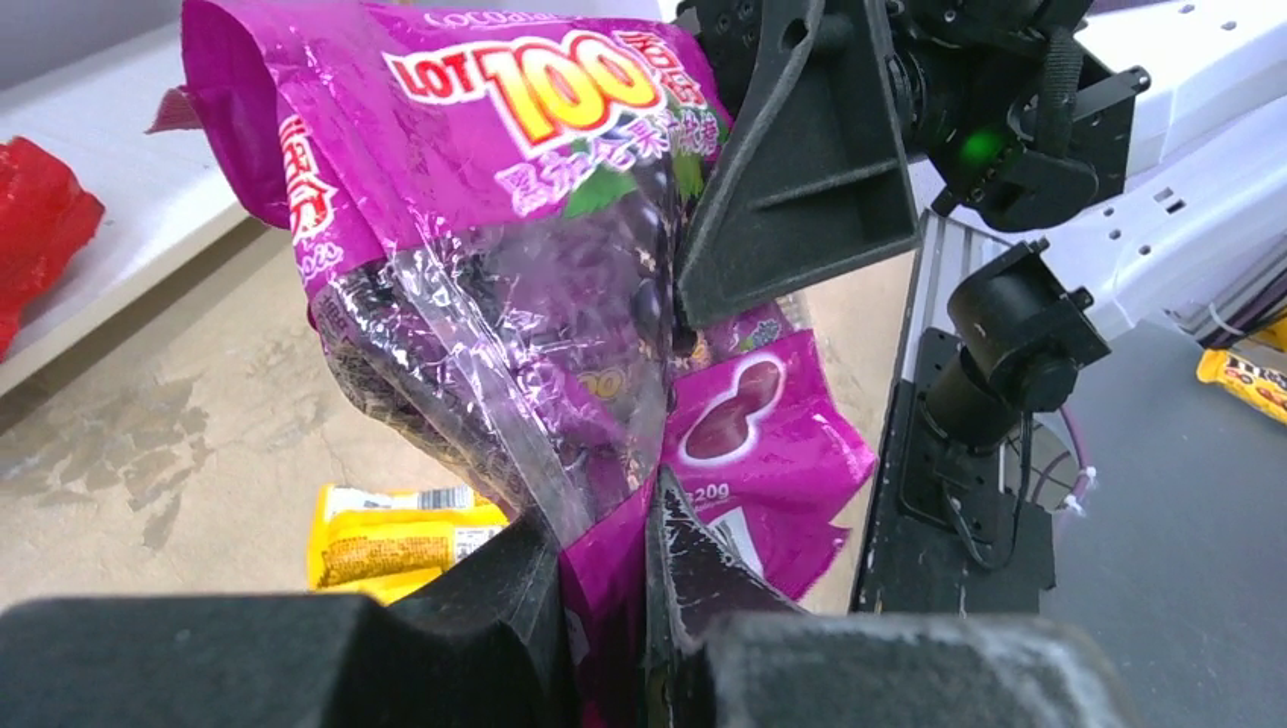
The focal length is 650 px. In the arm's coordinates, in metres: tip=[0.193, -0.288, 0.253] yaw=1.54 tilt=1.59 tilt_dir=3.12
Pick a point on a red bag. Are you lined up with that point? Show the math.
Red bag: pixel (50, 213)
Where the gripper would land if it went straight down: (619, 480)
Gap right in the picture ≈ -0.282 m
Gap up in the picture ≈ 0.196 m
Picture right, in the arm's axes = (cos(yaw), sin(yaw)) = (cos(1.54), sin(1.54)) = (0.031, 1.000)
Picture up, in the arm's axes = (-sin(yaw), cos(yaw)) = (-1.000, 0.031)
Move = gap right × picture right + gap up × picture up = -0.282 × (0.031, 1.000) + 0.196 × (-1.000, 0.031) = (-0.205, -0.276) m
Goal = tip + move = (0.193, -0.288) + (-0.205, -0.276) = (-0.012, -0.564) m
Length of the move = √((-0.205)² + (-0.276)²) = 0.344 m
Lined up (within 0.02 m)? 0.344 ≥ 0.02, so no
